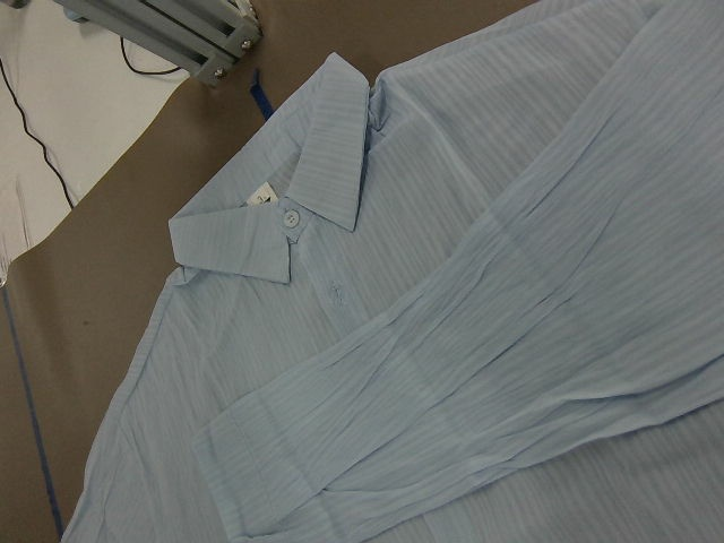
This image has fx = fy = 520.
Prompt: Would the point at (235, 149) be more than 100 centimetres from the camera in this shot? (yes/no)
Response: no

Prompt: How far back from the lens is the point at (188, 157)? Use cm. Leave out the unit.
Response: 45.4

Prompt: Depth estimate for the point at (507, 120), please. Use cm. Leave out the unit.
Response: 31.2

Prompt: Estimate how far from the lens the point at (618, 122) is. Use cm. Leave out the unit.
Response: 28.0

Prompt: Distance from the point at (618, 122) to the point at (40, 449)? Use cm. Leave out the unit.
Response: 59.1

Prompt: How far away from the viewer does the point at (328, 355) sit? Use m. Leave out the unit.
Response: 0.360

